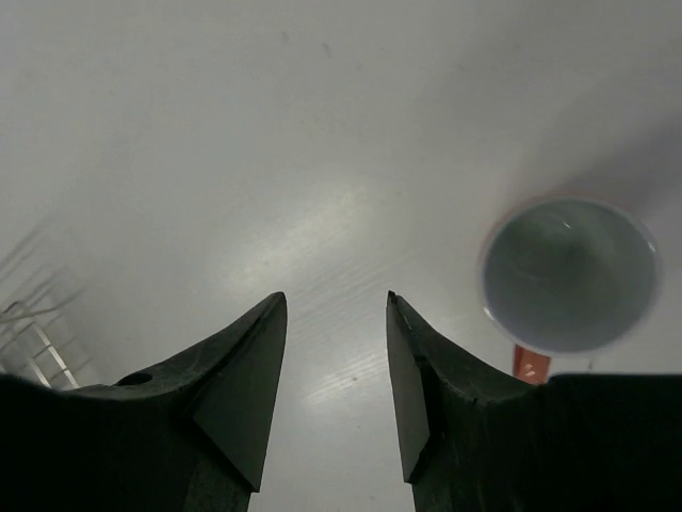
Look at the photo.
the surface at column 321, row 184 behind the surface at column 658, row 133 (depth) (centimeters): 7.4
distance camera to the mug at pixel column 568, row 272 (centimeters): 28.2
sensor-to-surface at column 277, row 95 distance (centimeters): 33.5
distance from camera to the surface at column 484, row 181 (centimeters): 30.0
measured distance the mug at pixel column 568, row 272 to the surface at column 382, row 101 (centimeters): 18.0
